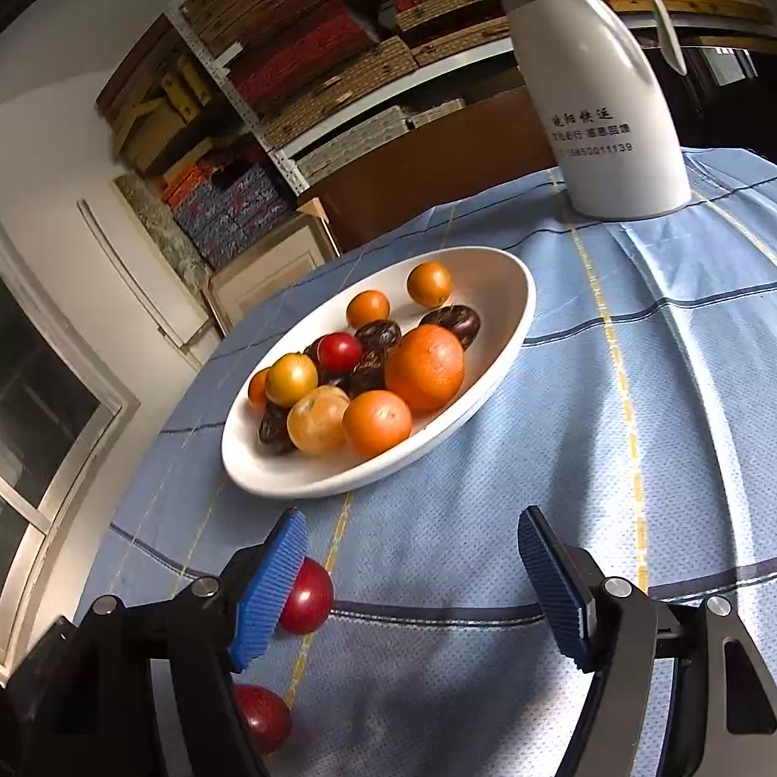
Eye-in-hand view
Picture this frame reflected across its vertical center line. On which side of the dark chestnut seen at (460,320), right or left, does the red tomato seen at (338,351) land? right
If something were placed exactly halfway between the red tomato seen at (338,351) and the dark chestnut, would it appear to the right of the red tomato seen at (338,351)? yes
